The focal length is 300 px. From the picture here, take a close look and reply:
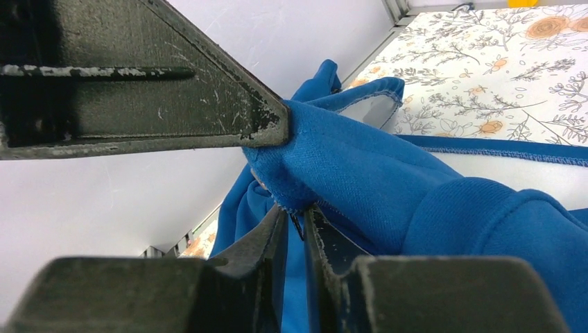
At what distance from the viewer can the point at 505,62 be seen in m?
0.37

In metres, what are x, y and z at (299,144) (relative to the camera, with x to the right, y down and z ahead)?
(0.001, -0.009, 0.103)

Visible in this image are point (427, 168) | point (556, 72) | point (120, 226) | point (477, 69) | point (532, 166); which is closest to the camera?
point (427, 168)

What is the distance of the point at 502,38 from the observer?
0.40m

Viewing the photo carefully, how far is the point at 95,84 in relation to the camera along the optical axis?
0.300 feet

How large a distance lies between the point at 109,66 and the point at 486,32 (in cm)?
49.2

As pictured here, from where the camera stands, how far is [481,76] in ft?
1.23

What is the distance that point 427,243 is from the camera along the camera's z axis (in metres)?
0.10

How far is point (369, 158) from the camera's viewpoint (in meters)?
0.10

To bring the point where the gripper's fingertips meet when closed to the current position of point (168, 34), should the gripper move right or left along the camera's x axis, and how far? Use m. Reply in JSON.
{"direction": "left", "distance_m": 0.038}

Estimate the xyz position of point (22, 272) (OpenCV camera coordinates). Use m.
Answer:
(-0.502, 0.189, 0.544)

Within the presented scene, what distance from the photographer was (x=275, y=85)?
596mm

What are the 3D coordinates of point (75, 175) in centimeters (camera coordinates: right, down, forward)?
(-38.3, 1.0, 51.4)

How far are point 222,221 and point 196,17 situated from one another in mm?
336

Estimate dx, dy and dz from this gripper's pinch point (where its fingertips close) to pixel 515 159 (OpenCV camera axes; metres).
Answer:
(0.212, -0.028, 0.138)

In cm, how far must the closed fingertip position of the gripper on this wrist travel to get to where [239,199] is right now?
31.9

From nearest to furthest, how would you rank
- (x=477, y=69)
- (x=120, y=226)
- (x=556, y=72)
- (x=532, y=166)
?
1. (x=532, y=166)
2. (x=556, y=72)
3. (x=477, y=69)
4. (x=120, y=226)

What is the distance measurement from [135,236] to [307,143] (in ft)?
2.04

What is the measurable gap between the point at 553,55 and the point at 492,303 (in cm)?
42.9

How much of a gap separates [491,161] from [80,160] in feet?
1.99

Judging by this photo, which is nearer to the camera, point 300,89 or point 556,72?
point 556,72

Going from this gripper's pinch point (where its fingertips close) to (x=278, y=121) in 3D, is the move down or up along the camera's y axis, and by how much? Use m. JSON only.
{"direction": "up", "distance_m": 0.035}

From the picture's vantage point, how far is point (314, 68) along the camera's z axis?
61.7 cm

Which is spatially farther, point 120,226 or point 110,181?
point 120,226

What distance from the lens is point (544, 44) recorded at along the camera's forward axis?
35.0 centimetres

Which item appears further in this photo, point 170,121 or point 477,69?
point 477,69

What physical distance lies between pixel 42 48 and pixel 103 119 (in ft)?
0.08
